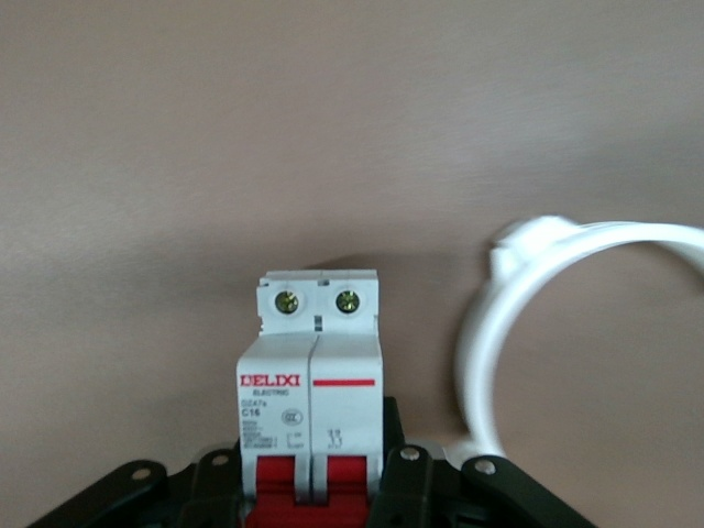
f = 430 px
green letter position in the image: not found
